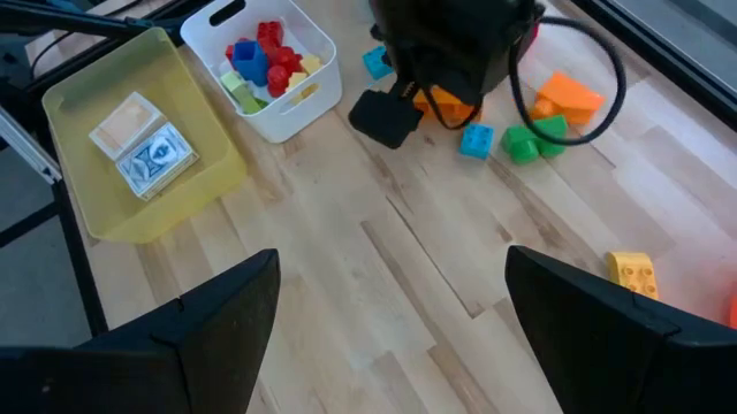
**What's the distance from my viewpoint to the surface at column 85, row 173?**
Roughly 477 millimetres.

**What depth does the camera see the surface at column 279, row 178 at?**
I'd estimate 476 millimetres.

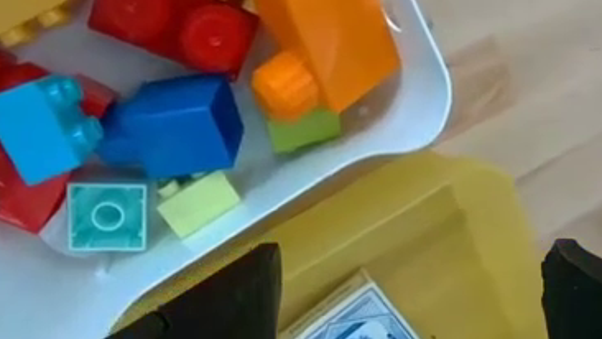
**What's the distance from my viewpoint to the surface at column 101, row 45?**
Roughly 241 millimetres.

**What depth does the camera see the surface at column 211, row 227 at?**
I'd estimate 239 millimetres.

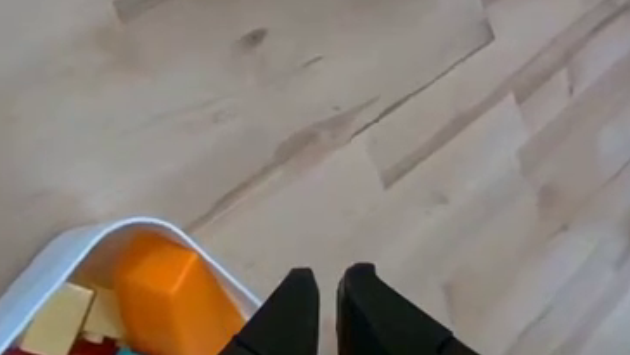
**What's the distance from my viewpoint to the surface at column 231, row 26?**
Roughly 312 millimetres.

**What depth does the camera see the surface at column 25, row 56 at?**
I'd estimate 249 millimetres.

